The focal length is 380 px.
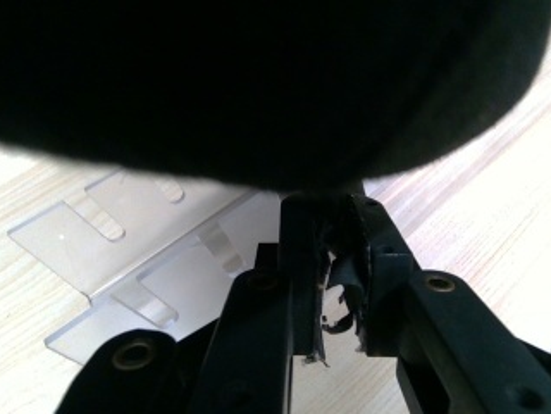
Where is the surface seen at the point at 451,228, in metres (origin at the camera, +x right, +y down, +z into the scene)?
(0.106, 0.013, 0.218)

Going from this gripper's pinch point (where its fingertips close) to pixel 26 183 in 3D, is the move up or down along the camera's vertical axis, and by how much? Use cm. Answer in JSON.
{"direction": "up", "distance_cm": 2.6}

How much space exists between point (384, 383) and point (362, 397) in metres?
0.012

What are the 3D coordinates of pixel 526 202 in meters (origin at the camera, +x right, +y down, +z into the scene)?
(0.154, -0.003, 0.220)

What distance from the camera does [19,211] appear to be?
0.952ft

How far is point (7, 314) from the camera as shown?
9.24 inches

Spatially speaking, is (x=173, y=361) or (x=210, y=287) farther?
(x=210, y=287)

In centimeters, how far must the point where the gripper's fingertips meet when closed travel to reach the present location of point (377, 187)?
14.5

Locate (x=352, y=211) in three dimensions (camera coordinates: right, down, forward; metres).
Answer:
(0.021, 0.001, 0.100)

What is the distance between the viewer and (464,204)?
22.7 centimetres

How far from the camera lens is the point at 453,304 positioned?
0.066 meters

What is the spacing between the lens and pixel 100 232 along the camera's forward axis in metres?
0.201

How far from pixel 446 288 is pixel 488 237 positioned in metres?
0.166

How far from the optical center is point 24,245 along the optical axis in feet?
0.588

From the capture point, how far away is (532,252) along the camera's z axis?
19.9 centimetres

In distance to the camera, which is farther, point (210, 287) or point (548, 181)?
point (548, 181)

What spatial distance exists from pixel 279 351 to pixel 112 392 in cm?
2.4

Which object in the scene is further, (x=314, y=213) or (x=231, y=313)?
(x=314, y=213)

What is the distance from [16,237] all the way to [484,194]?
0.841 feet

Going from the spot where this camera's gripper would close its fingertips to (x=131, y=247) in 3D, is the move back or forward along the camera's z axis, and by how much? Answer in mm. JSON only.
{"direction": "forward", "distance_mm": 106}

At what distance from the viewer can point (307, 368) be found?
18.3cm

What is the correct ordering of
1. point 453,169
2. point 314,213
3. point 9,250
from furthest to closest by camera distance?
1. point 9,250
2. point 453,169
3. point 314,213

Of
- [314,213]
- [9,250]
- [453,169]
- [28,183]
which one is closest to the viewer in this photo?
[314,213]

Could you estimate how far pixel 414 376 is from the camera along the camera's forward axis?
0.235ft

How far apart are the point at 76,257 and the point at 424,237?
0.193 m

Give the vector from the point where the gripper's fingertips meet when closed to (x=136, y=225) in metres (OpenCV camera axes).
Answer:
(-0.093, 0.002, 0.099)
